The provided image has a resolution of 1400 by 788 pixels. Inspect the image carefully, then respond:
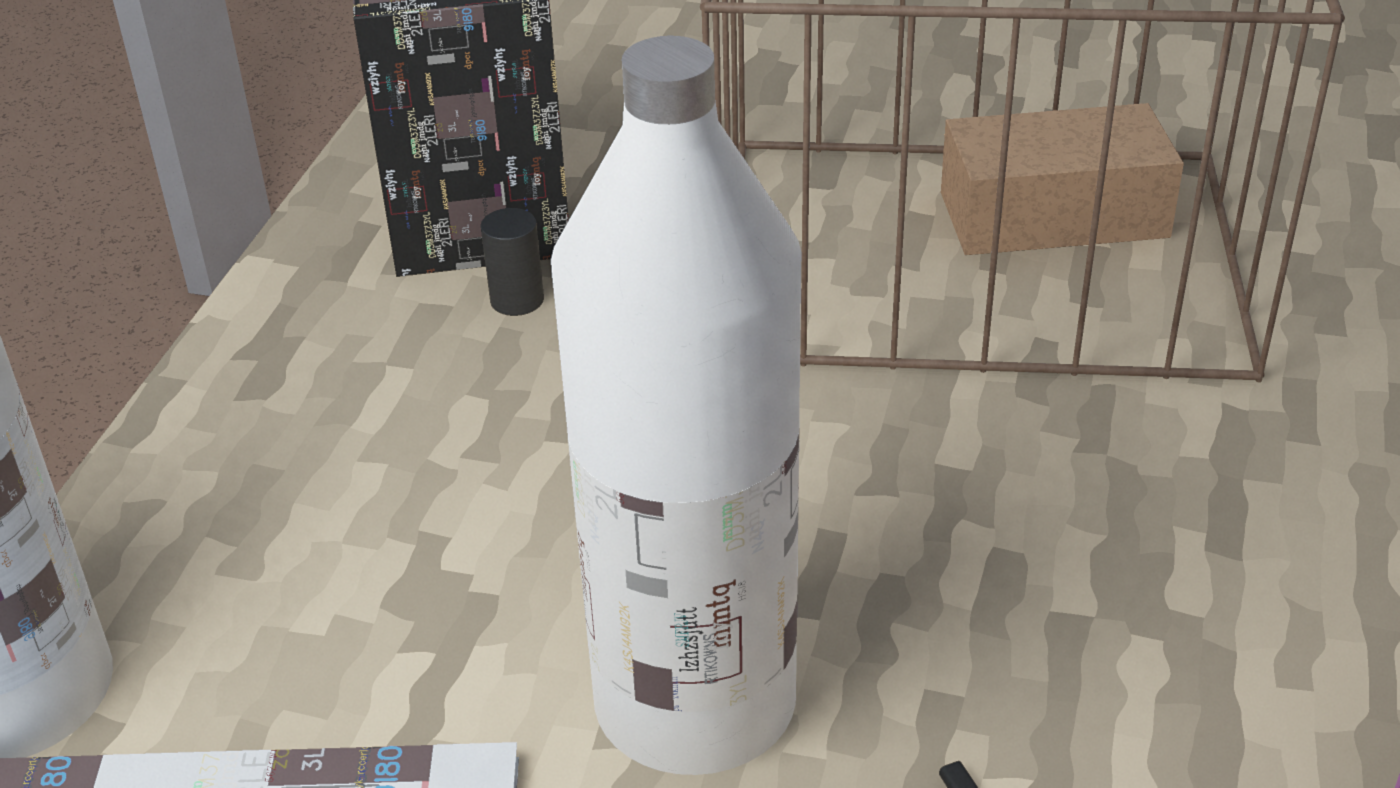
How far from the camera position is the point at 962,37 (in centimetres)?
122.2

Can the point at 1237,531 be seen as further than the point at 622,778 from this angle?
Yes

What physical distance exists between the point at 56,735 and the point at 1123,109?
26.29 inches

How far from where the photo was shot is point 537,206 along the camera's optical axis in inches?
39.74

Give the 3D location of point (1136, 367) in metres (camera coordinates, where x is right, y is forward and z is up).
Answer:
(0.227, 0.936, 0.014)

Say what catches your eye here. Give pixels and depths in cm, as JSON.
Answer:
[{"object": "cylinder", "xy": [512, 261], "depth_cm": 97.0}, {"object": "bottle", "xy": [683, 426], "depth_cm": 62.5}]

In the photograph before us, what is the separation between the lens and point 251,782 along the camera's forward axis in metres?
0.737

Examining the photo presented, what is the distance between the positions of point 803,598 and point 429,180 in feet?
1.088

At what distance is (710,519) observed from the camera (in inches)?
25.78

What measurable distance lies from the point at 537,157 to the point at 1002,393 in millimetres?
284

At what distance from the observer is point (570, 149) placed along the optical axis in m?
1.125

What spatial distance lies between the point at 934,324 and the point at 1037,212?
0.096 meters

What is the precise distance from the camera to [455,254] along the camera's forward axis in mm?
1021

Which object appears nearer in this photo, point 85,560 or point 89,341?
point 85,560

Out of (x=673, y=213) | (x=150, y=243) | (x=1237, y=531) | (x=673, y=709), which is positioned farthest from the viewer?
(x=150, y=243)

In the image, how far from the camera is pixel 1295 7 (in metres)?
1.242

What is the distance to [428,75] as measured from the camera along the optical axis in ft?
3.106

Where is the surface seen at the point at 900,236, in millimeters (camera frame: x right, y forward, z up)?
(100, 894, 78)
